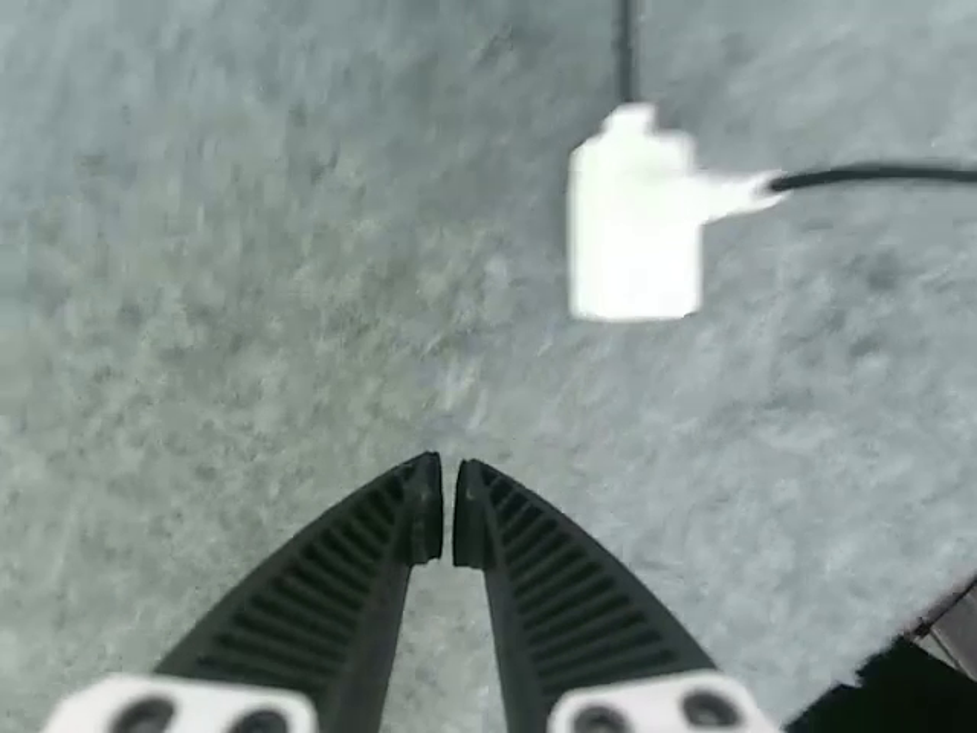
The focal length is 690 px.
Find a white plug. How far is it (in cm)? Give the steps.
Location: (638, 199)
Endpoints: (599, 319), (694, 147)
Size in pixels = sqrt((694 - 599)^2 + (319 - 147)^2) = 196 px
True size: about 5.5 cm
Distance from the camera = focal length * true size / size in pixels = 690 * 5.5 / 196 = 19.4 cm
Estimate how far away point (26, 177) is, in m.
0.190
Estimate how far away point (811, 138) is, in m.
0.198
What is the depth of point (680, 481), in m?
0.214
